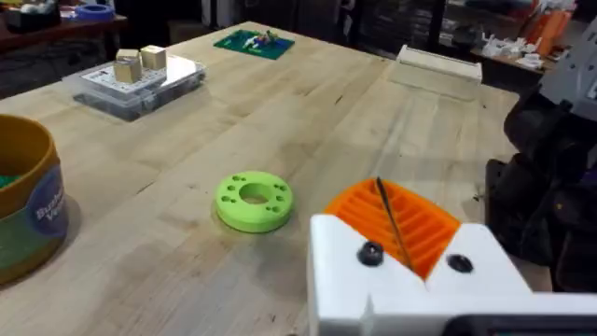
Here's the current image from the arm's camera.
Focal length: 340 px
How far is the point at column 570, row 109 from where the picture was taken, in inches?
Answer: 12.3
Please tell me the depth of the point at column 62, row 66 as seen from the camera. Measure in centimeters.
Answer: 231.8
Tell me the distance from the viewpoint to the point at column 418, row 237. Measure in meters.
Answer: 0.107
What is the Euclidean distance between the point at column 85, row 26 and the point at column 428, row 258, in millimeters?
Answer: 1402
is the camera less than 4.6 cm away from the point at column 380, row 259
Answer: no
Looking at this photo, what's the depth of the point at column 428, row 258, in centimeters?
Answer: 9.8
